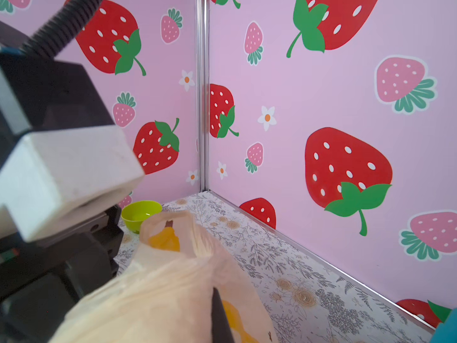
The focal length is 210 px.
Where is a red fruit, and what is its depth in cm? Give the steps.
Location: (156, 144)
Edges: (154, 122), (160, 169)
Apparent span = sqrt((160 - 154)**2 + (169 - 122)**2) = 47 px
Actual span ~ 15.8 cm
Depth = focal length * actual span / apparent span = 210 * 15.8 / 47 = 70.6 cm
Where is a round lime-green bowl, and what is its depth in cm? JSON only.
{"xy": [139, 210], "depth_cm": 65.2}
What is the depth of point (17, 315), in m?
0.087
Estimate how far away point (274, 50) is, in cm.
53.2
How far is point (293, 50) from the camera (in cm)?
49.3
